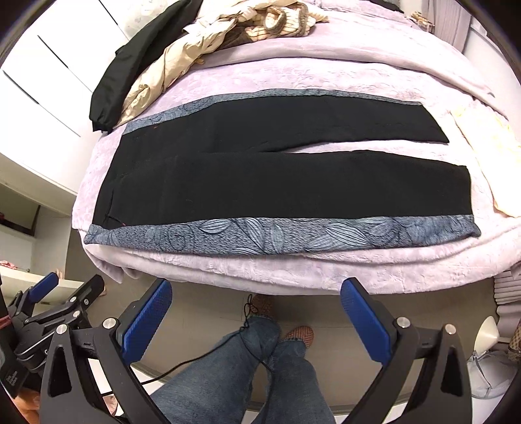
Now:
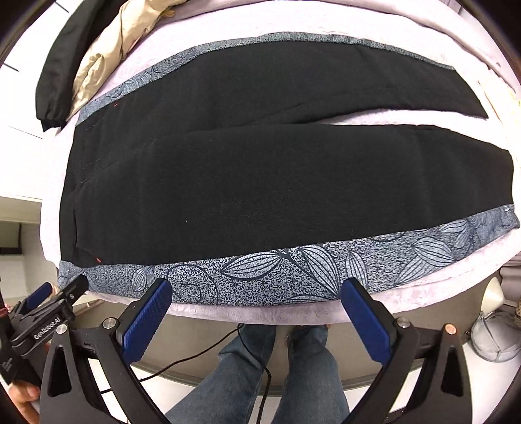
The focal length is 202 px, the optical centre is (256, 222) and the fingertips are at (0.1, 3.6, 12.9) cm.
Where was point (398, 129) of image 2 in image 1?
[333, 155]
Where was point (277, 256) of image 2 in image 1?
[230, 221]
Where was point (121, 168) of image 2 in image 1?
[154, 170]
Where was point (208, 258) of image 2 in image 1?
[194, 220]
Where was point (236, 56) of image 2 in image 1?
[236, 106]
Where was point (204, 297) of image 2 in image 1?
[186, 245]
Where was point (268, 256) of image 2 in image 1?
[225, 220]
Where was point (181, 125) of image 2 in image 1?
[196, 147]
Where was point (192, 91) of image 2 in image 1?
[206, 127]
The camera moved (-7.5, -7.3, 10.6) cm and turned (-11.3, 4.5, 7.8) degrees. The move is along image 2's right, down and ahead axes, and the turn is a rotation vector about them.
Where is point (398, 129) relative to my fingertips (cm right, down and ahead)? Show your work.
Same point in image 1: (333, 155)
Lens distortion: too large to triangulate
Depth ≈ 15.4 cm
Right of the camera ≈ 14.7 cm
Down from the camera ≈ -9.6 cm
From the fingertips = (right, down, depth) - fingertips = (14.7, -9.6, 15.4) - (0.1, 3.6, 12.9) = (14.6, -13.2, 2.5) cm
If I closed now, would that point be between the fingertips? no
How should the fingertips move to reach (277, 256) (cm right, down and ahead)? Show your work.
Same point in image 1: (230, 221)
Lens distortion: small
Corrected for the turn = (230, 221) rotated by (11.3, -4.5, -7.8) degrees = (210, 185)
Disparity in y = 185 - 256 = -71 px
Pixels from centre = 185 - 222 = -37 px
Depth = (focal length × move down - pixels from centre × move ahead) / disparity = (202 × (-7.3) - (-37) × 10.6) / (-71) = (-1474.6 - (-392.2)) / (-71) = -1082.4 / (-71) = 15.2 cm
Right of the camera = (x - centre x) × depth / focal length = (277 - 256) × 15.2 / 202 = 1.6 cm
Down from the camera = (y - centre y) × depth / focal length = (256 - 222) × 15.2 / 202 = 2.6 cm
From the fingertips = (right, down, depth) - fingertips = (1.6, 2.6, 15.2) - (0.1, 3.6, 12.9) = (1.5, -1.0, 2.3) cm
If I closed now, would that point be between the fingertips? no
